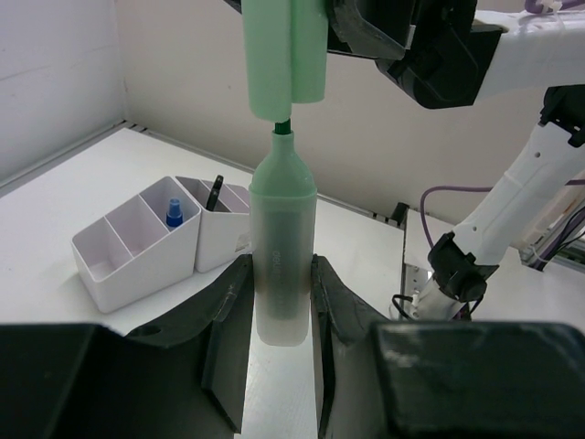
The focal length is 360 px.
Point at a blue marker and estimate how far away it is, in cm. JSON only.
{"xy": [175, 214], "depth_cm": 49.8}
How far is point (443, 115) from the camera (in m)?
0.72
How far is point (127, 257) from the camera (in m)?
0.47
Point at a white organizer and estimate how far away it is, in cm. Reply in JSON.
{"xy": [131, 256], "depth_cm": 45.5}
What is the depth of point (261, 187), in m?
0.12
